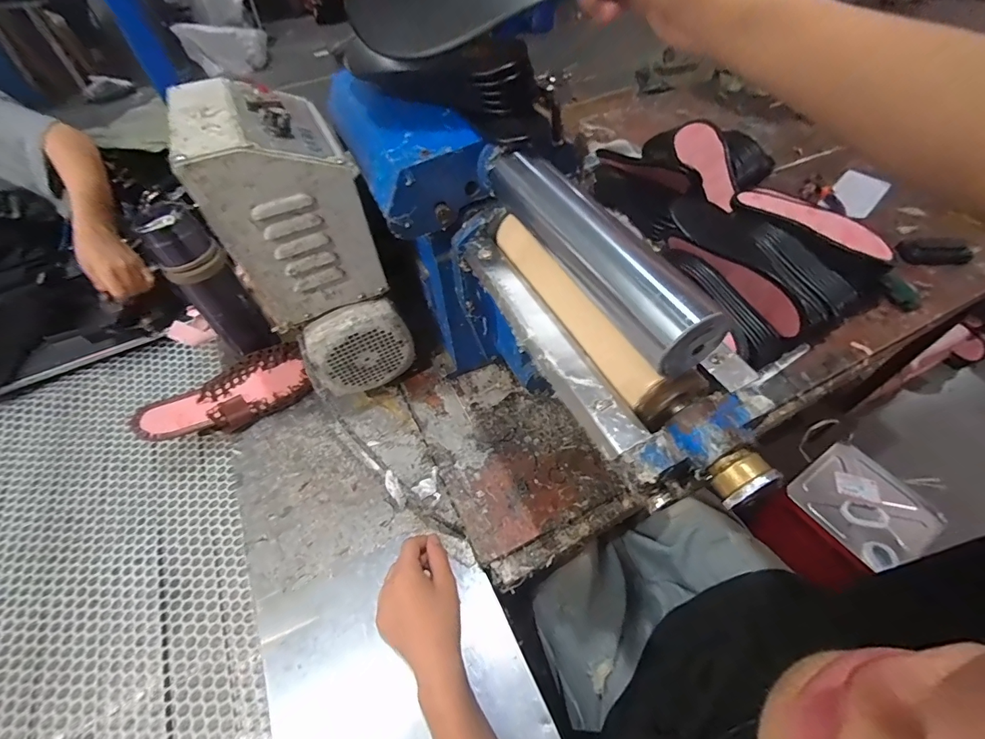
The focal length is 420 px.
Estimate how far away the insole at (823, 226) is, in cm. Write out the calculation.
Edges: (740, 192), (894, 256)
Actual size ≈ 26.9 cm
Size in pixels = √((894 - 740)² + (256 - 192)²) = 167 px
Distance = focal length × actual size / size in pixels = 420 × 26.9 / 167 = 67.7 cm
